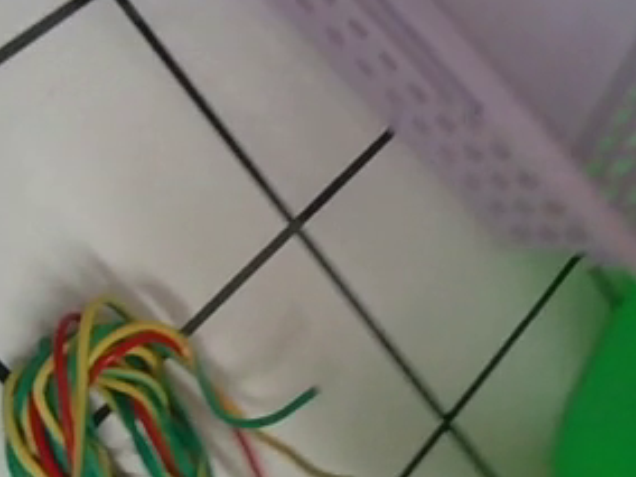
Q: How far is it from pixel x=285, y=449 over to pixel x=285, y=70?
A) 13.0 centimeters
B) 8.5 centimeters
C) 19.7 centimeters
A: A
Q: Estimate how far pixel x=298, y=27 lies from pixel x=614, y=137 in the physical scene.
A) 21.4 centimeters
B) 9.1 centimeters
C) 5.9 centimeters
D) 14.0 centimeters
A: D
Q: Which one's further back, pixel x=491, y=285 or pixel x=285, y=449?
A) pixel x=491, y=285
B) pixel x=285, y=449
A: A
